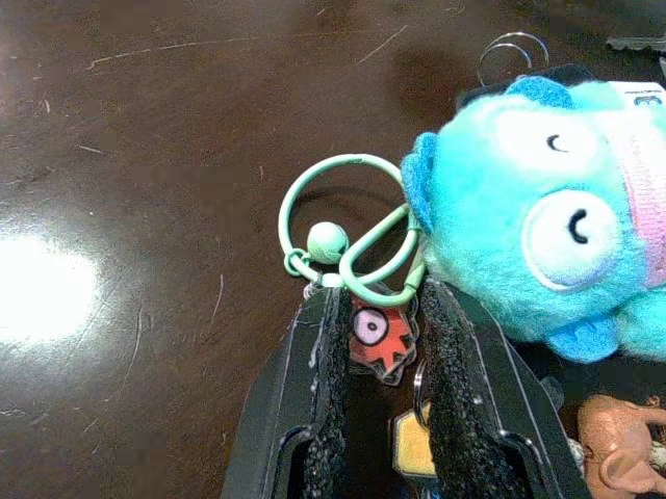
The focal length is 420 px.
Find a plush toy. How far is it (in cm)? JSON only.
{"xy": [537, 192], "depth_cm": 10.1}
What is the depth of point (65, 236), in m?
0.123
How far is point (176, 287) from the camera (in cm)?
12.1
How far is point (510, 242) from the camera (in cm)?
10.3
